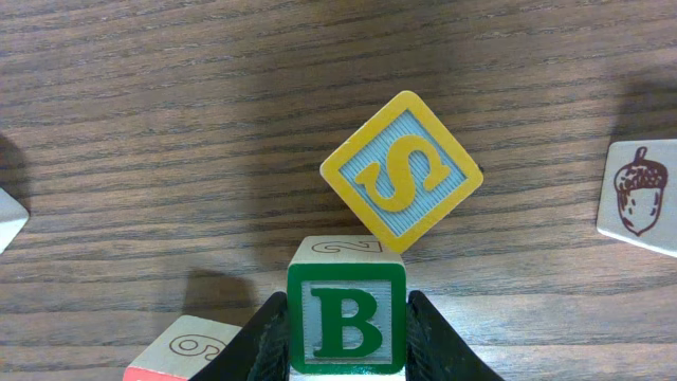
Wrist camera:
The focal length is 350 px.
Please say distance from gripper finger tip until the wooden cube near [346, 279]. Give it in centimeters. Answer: 1.8 cm
